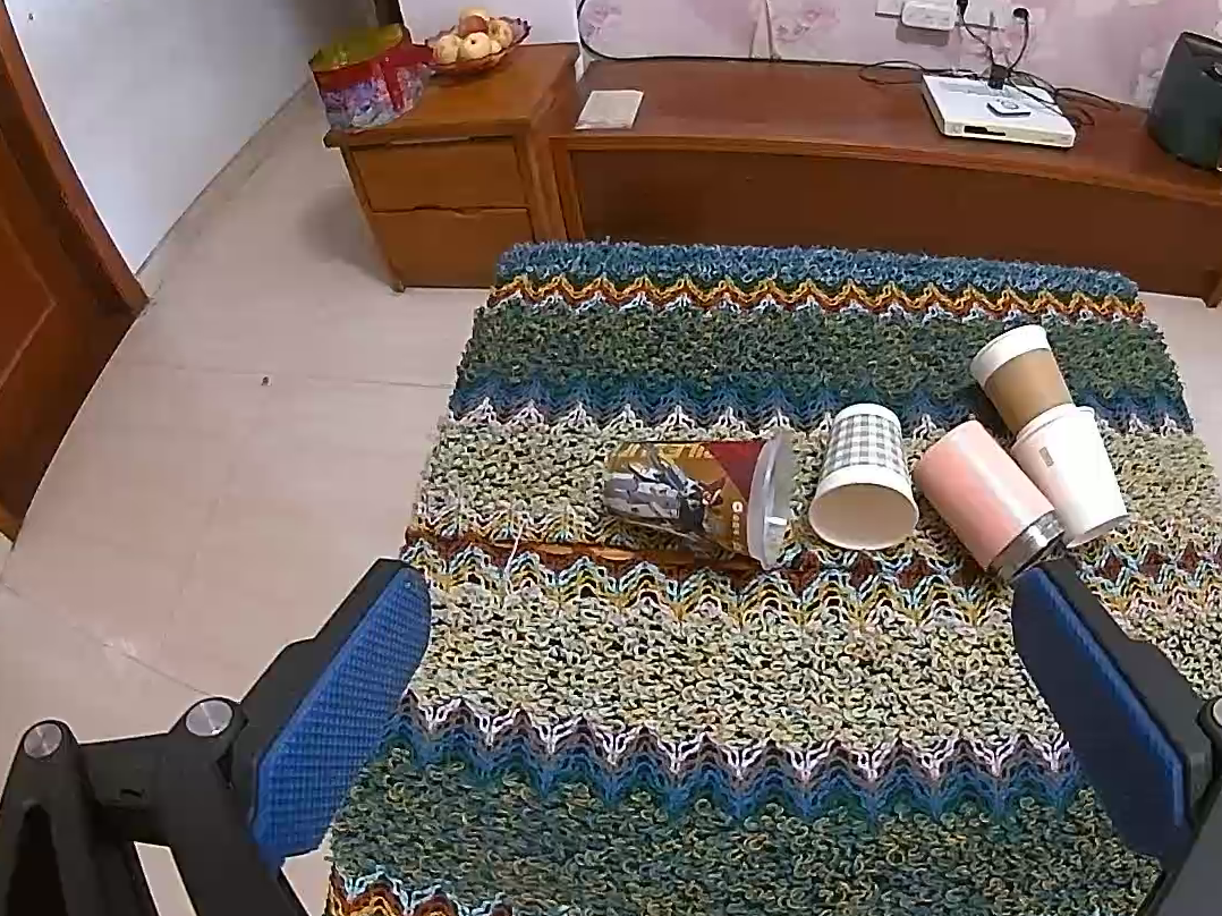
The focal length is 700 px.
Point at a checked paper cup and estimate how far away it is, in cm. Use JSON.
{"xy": [864, 476], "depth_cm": 41.8}
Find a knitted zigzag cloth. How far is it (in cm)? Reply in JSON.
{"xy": [712, 686], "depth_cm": 40.2}
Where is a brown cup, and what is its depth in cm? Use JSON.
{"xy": [1021, 375], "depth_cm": 48.9}
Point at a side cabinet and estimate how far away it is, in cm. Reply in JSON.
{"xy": [439, 167], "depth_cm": 131.2}
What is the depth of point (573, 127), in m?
1.402
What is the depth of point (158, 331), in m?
1.535
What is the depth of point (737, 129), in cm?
137.7
